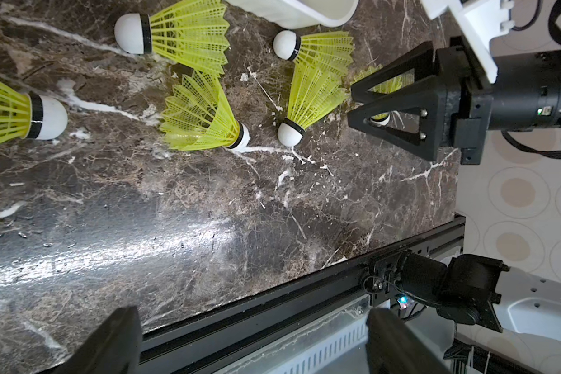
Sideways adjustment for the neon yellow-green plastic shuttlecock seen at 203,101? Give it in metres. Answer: 0.043m to the left
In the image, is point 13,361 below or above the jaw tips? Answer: below
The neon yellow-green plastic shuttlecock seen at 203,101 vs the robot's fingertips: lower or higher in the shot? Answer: higher
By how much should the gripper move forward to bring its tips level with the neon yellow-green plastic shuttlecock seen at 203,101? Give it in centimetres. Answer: 20.0cm
